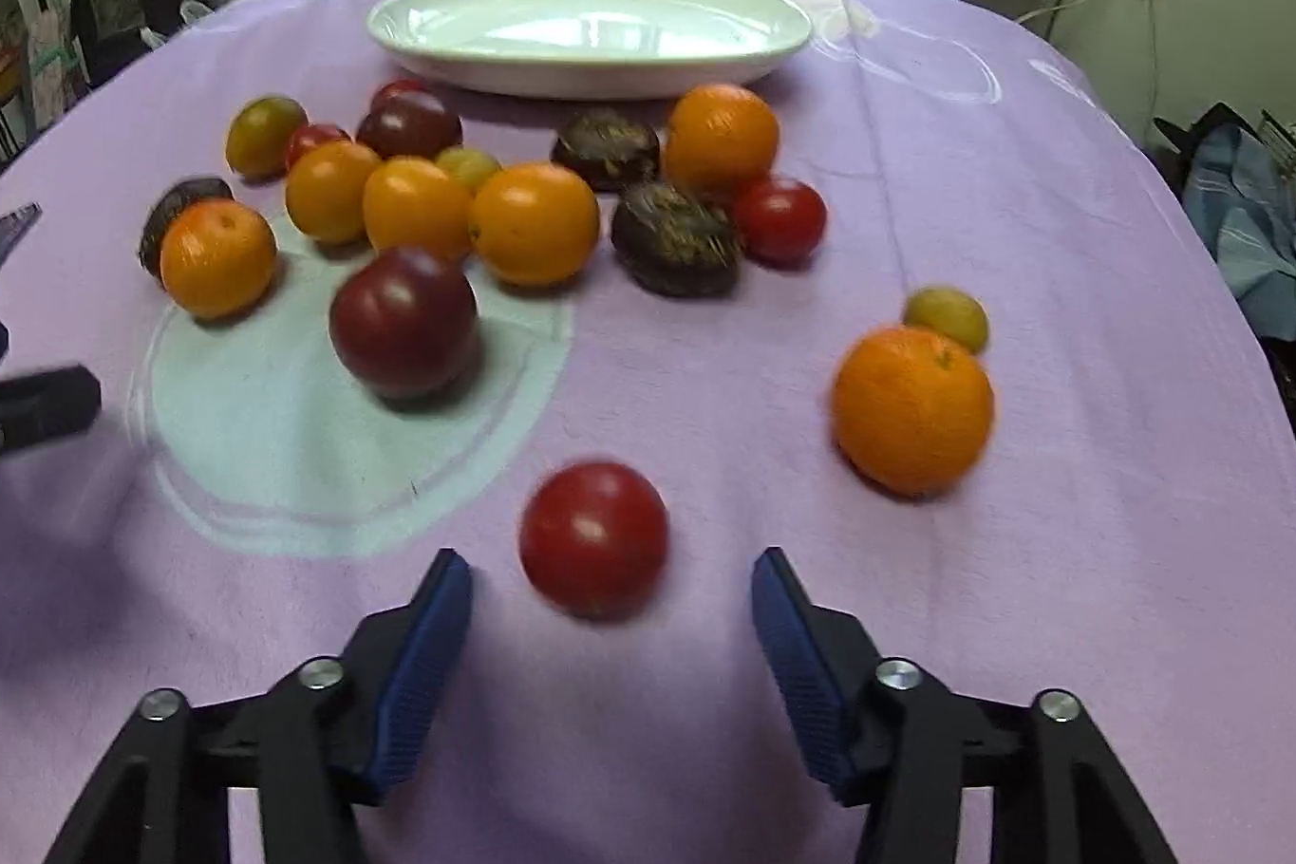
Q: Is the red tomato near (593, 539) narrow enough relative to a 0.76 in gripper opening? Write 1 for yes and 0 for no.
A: 0
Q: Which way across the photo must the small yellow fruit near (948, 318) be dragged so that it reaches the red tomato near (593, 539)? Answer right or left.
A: Left.
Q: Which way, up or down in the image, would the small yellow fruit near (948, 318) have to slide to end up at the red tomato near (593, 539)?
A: Down.
